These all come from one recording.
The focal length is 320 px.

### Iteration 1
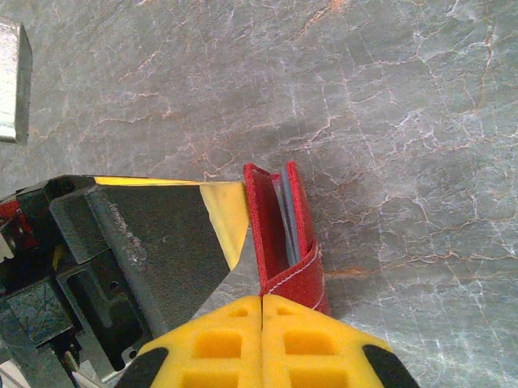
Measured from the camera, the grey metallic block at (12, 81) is 11.5 cm away.
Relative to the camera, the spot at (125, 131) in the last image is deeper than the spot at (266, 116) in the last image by 7.5 cm.

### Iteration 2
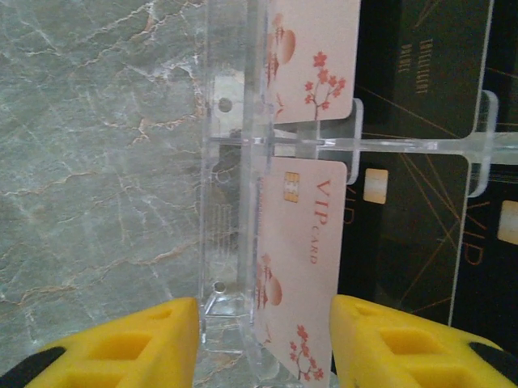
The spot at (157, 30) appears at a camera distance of 15.8 cm.
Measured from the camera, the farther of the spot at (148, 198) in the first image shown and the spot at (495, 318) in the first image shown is the spot at (495, 318) in the first image shown.
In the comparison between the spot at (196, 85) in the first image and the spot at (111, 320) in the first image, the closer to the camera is the spot at (111, 320) in the first image.
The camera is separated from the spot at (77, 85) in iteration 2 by 15.9 cm.
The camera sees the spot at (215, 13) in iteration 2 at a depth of 15.8 cm.
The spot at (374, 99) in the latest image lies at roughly 10.2 cm from the camera.
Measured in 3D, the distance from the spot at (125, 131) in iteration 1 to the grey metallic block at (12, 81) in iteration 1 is 18.6 cm.
